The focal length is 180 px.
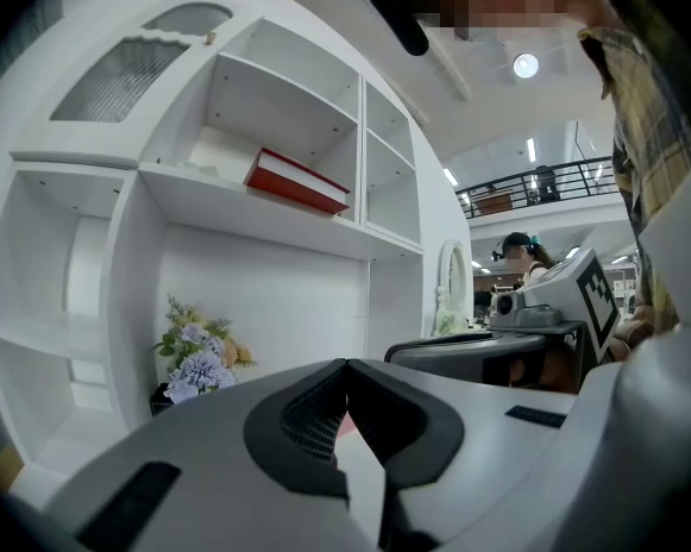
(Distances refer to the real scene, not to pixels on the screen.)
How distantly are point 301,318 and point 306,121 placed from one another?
0.561m

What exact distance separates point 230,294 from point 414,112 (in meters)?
4.536

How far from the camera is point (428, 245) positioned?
1.048 metres

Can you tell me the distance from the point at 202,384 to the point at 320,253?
470 mm

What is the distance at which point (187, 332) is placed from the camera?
0.746ft

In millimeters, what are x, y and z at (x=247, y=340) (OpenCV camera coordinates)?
(-257, 172, 424)

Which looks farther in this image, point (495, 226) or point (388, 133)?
point (495, 226)

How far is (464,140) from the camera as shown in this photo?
9.068ft

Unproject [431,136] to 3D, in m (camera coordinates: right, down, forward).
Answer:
(1.832, -2.970, 3.032)

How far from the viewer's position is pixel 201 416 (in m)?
0.045

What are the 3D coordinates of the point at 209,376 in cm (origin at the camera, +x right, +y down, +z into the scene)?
(-21.3, 16.0, 22.1)

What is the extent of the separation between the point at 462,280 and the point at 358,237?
4.214ft

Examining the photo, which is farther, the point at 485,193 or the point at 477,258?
the point at 477,258

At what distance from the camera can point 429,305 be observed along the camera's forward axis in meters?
1.021

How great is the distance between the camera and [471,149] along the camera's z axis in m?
2.813

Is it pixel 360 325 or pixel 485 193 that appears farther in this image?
pixel 485 193

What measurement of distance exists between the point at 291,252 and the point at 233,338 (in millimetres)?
288

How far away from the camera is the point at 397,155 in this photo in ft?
1.612

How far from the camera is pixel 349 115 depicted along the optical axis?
14.64 inches

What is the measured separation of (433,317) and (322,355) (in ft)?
2.584

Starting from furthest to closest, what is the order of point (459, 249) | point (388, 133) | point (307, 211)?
point (459, 249) > point (388, 133) > point (307, 211)

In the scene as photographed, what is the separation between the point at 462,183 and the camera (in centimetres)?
366.1

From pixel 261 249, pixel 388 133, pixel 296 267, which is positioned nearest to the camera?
pixel 261 249
